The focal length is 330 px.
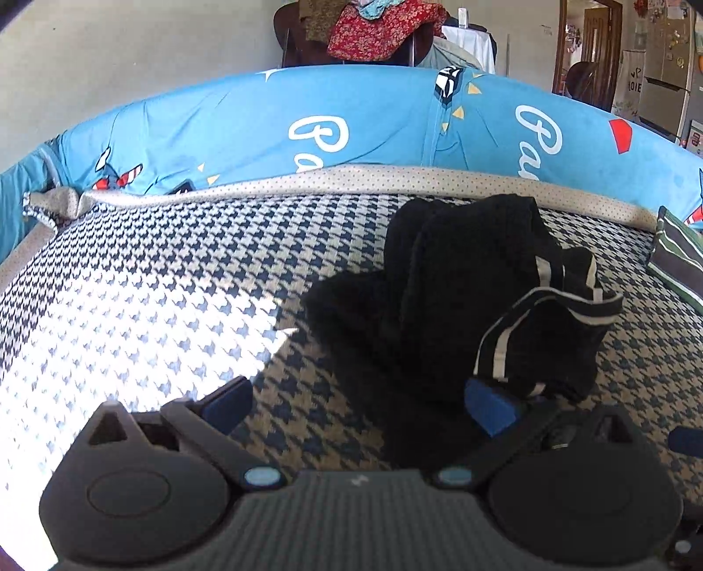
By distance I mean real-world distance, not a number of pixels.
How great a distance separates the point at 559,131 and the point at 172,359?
55.2 centimetres

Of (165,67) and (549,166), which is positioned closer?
(549,166)

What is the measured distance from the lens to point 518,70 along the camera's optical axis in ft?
8.929

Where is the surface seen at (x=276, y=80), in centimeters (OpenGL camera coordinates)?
(-11.7, 31.3, -37.2)

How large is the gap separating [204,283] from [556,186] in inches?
18.49

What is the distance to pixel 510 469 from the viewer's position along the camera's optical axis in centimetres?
5.7

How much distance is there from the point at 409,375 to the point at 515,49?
4147 mm

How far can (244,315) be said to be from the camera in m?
0.270

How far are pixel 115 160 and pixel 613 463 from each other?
67.0cm

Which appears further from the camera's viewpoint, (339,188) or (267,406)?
(339,188)

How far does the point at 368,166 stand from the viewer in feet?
1.335

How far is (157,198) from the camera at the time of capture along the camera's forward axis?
1.356 feet

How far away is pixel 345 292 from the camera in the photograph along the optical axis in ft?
0.747

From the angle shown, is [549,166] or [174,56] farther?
[174,56]

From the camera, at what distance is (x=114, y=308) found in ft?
0.890

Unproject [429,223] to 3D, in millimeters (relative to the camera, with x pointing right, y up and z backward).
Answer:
(53, 60, -238)

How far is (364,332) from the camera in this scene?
0.705ft

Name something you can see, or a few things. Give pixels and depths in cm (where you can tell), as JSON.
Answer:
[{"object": "plain pale wall", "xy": [131, 52]}, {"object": "bright blue bolster", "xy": [374, 128], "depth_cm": 39.0}, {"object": "wooden doorway", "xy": [589, 48]}, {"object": "dotted pale border strip", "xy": [395, 180], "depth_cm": 40.3}, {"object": "houndstooth spread", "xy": [175, 272], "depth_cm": 30.9}]
